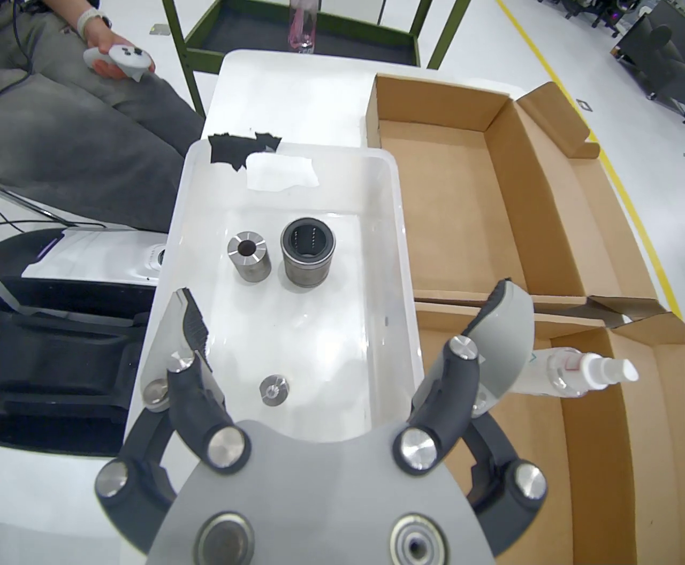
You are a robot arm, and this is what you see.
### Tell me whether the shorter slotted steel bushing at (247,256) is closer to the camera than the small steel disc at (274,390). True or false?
False

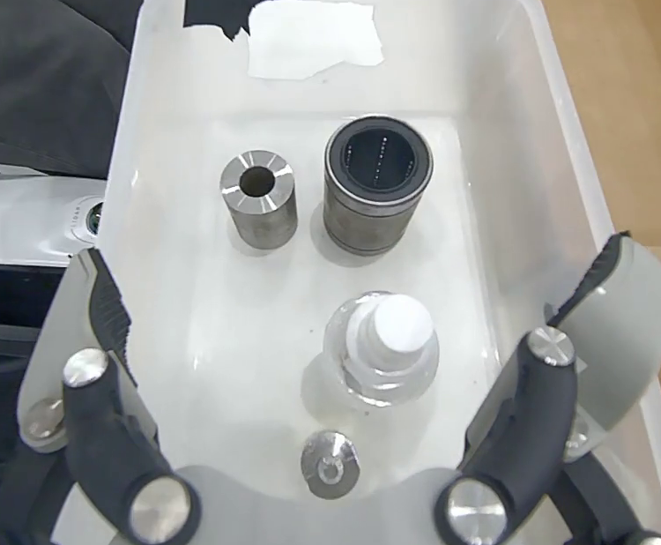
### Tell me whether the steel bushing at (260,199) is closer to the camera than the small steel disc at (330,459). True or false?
False

